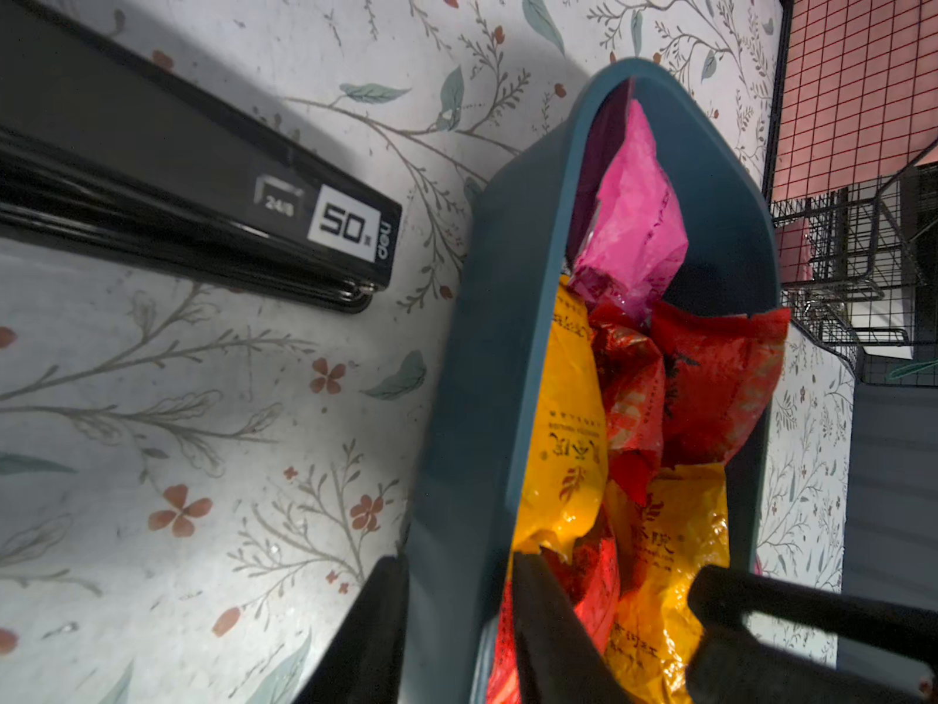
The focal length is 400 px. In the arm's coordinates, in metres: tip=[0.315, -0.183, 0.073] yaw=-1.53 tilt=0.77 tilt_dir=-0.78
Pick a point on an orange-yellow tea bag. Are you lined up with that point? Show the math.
Orange-yellow tea bag: at (566, 465)
Going straight down, the gripper lands at: (359, 504)
Offset right in the image ≈ 0.050 m
Offset up in the image ≈ 0.016 m
Image right, in the arm's axes = (cos(yaw), sin(yaw)) = (cos(-1.53), sin(-1.53)) = (0.041, -0.999)
Image up, in the arm's axes = (-sin(yaw), cos(yaw)) = (0.999, 0.041)
Move = offset right · image right + offset up · image up = 0.050 · (0.041, -0.999) + 0.016 · (0.999, 0.041) = (0.018, -0.049) m
Target = tip + move = (0.315, -0.183) + (0.018, -0.049) = (0.333, -0.232) m
Distance to move = √(0.018² + (-0.049)²) = 0.052 m
Lined up (within 0.02 m)? 0.052 ≥ 0.02, so no
